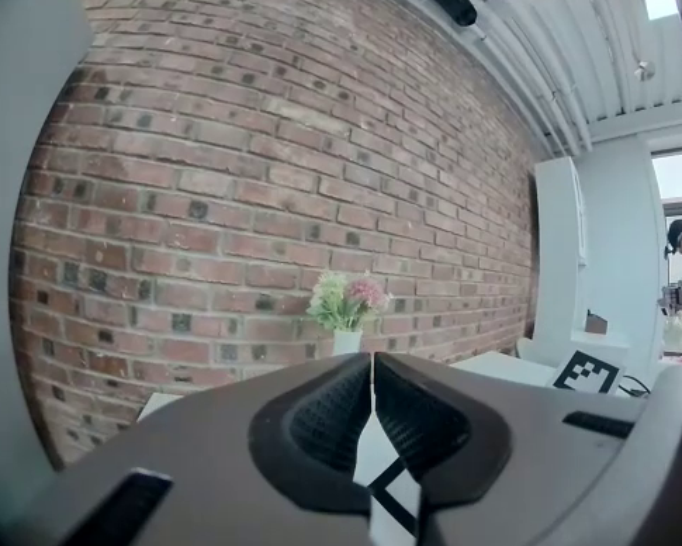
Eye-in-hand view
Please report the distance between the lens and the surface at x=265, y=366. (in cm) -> around 49.5 centimetres
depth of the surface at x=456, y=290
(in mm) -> around 776 millimetres
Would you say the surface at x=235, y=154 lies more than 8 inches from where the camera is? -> yep
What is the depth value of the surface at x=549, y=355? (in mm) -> around 969 millimetres
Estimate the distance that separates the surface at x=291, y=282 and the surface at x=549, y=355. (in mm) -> around 1605 millimetres
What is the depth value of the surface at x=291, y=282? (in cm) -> around 51.2 centimetres
